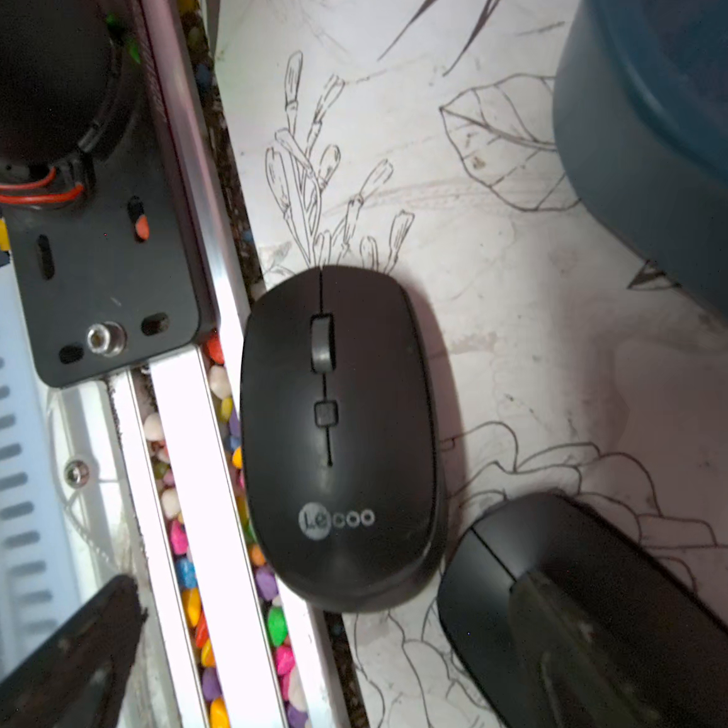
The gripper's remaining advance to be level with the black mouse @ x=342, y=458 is 2.6 centimetres.
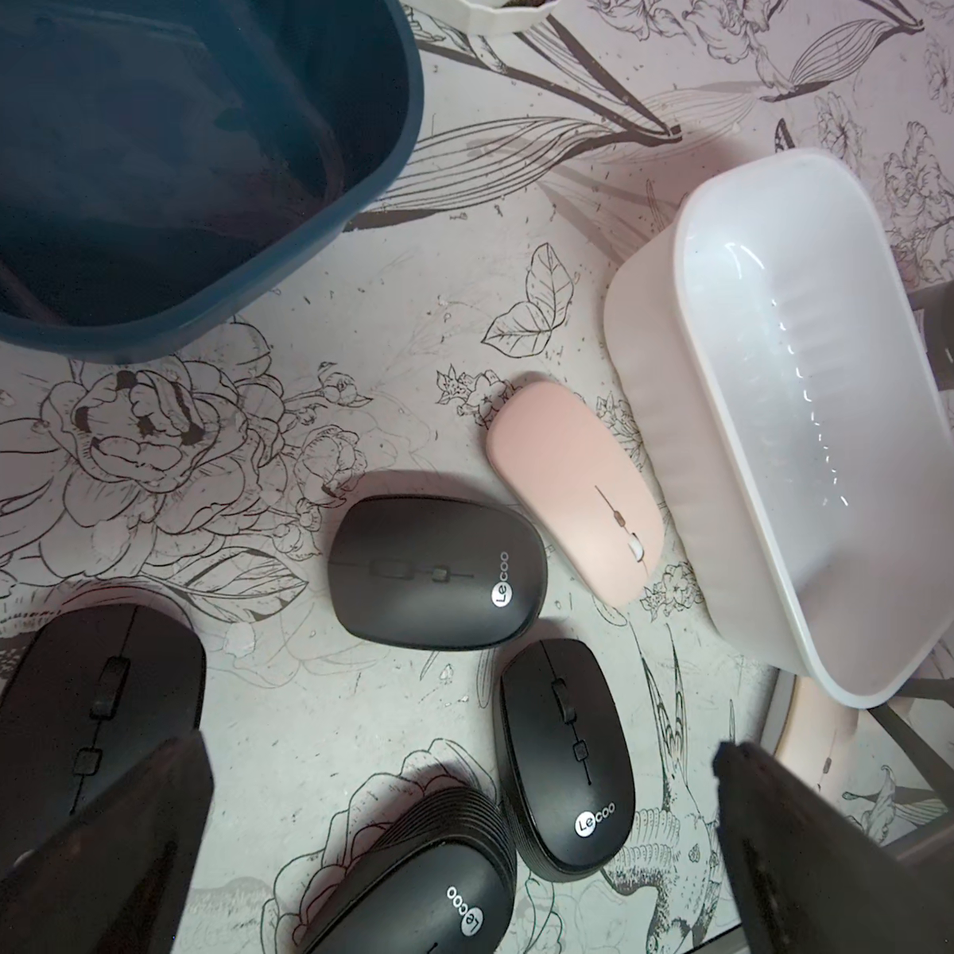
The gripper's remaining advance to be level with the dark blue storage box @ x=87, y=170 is 15.9 centimetres.
